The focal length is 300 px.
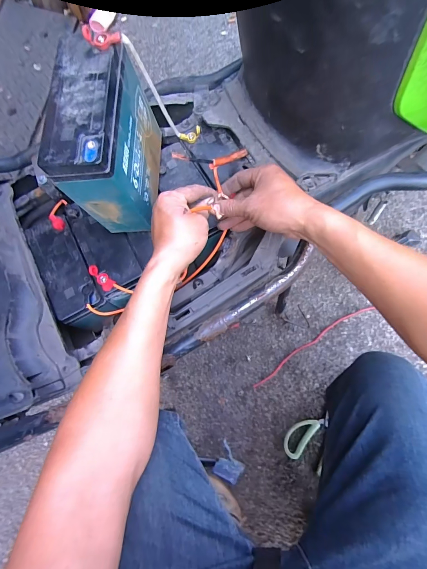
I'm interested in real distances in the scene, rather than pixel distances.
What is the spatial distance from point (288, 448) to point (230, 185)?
579 millimetres

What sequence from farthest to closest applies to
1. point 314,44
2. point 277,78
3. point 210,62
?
point 210,62
point 277,78
point 314,44

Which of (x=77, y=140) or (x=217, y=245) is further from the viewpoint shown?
(x=217, y=245)

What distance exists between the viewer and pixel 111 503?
24.4 cm

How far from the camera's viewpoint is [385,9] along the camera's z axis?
0.743 ft

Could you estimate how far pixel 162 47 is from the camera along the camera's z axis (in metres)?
1.089

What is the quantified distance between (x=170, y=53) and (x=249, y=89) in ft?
2.804

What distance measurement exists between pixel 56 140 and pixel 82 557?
362 millimetres

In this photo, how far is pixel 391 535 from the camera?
348 millimetres

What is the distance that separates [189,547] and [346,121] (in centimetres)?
48.9

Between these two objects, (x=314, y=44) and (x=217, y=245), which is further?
(x=217, y=245)

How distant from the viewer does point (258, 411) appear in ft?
2.274

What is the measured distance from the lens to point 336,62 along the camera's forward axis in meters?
0.274

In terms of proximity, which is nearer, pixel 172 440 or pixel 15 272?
pixel 172 440

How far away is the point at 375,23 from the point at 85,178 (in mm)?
295

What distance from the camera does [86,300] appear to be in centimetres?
45.8

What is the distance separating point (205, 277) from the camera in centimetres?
43.5

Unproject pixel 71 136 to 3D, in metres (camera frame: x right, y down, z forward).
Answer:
(-0.147, -0.153, 0.310)

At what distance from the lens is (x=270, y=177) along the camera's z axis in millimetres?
352

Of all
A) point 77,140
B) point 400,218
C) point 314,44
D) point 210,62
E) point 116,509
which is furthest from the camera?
point 210,62

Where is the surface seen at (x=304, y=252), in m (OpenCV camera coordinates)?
(0.121, -0.043, 0.398)

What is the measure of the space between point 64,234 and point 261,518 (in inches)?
27.08

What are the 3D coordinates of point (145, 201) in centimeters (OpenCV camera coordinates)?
(-9.6, -11.7, 42.1)
